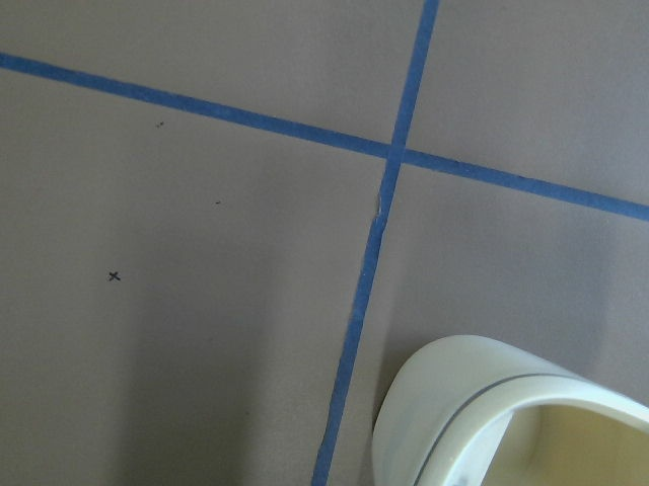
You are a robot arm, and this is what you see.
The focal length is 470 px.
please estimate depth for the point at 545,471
Its depth is about 31.6 centimeters.
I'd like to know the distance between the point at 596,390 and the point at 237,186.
Roughly 23.6 centimeters in a straight line.
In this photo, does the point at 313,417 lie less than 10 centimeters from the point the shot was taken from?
nope
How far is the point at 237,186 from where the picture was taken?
Maybe 32.0 centimeters.
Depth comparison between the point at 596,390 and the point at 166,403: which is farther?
The farther one is the point at 166,403.
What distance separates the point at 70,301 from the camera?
31.8 centimeters, roughly.
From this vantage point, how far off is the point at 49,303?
About 31.8 centimeters.
